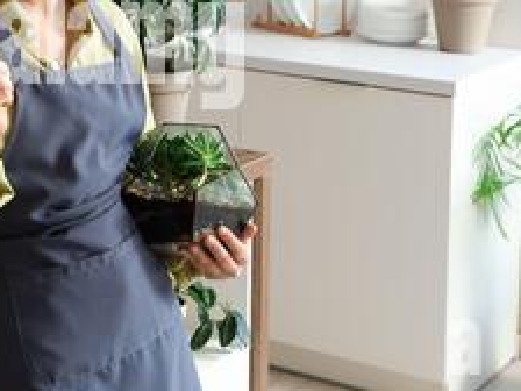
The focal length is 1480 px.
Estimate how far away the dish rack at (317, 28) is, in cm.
381.6
